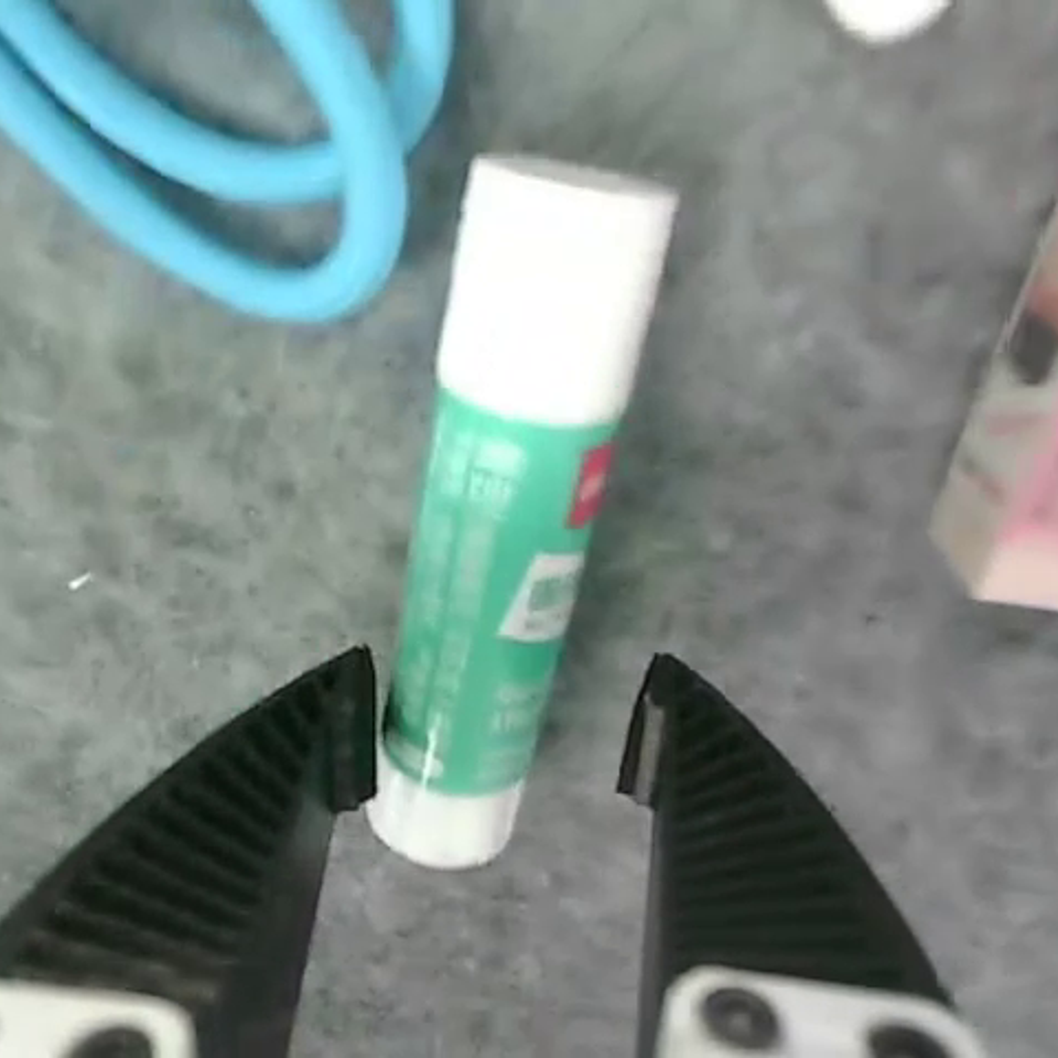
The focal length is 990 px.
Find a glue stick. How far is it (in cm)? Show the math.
Position in the image: (532, 488)
Opposite edges: (419, 497), (589, 535)
Size in the image = √((589 - 419)² + (535 - 497)²) = 174 px
True size ≈ 2.0 cm
Depth = focal length · true size / size in the image = 990 · 2.0 / 174 = 11.4 cm
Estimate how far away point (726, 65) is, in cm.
10.2
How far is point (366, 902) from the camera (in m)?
0.155
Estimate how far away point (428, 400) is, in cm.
11.8
